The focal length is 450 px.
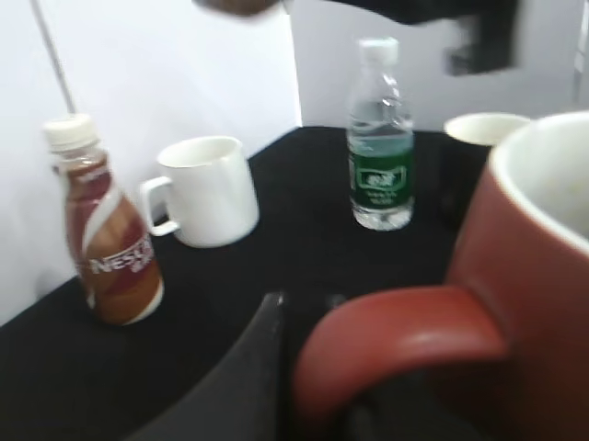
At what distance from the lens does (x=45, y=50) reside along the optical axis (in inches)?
15.08

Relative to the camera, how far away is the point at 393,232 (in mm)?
437

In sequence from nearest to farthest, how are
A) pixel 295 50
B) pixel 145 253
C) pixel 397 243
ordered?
1. pixel 145 253
2. pixel 397 243
3. pixel 295 50

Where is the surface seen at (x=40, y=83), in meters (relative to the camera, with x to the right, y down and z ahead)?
(-0.213, -0.103, 0.383)

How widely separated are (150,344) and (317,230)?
19.4 cm

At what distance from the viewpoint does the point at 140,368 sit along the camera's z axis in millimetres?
312

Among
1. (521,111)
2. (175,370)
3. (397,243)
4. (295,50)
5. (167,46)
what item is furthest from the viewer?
(295,50)

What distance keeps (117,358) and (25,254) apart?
0.138m

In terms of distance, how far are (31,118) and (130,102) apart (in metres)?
0.104

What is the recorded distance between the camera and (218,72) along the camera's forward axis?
22.73 inches

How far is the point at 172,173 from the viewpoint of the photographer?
419 mm

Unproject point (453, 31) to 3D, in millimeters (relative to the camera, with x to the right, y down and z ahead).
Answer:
(216, -237, 621)

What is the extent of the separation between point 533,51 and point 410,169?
0.293 meters

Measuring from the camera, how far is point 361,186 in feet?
1.421

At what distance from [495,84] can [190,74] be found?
40.5 cm

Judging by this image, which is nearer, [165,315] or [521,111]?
[165,315]

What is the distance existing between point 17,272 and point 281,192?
0.910 ft

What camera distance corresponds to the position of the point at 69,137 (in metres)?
0.302

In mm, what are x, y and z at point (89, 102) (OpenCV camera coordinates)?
(-191, -96, 424)

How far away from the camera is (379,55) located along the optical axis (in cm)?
38.6

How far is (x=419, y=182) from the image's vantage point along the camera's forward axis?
53.2cm

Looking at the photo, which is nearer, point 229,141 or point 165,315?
point 165,315

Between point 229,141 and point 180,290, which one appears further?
point 229,141
